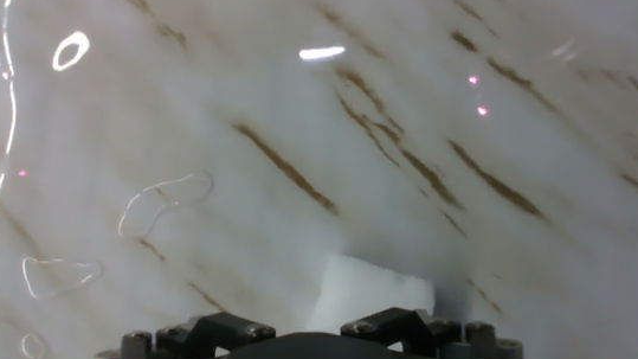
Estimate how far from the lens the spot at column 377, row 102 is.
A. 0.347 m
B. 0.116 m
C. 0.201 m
A
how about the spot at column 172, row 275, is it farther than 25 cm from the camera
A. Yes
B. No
A
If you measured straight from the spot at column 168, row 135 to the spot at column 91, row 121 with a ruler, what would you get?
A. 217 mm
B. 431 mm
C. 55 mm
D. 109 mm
C
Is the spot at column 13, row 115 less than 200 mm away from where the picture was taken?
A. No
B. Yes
A
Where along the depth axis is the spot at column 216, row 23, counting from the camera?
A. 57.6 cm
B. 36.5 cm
B
